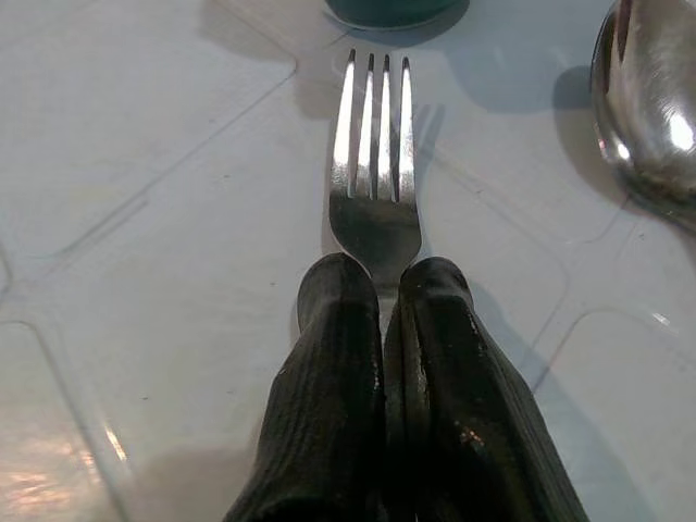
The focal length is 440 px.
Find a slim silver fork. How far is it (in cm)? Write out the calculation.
Pixel: (373, 211)
Edge pixels: (329, 195), (414, 190)
Apparent span = √((414 − 329)² + (195 − 190)²) = 85 px
Actual span ≈ 2.4 cm
Distance = focal length × actual span ÷ apparent span = 440 × 2.4 ÷ 85 = 12.4 cm
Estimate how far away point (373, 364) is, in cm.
6.5
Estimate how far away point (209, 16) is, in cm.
15.7
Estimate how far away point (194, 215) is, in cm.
12.1
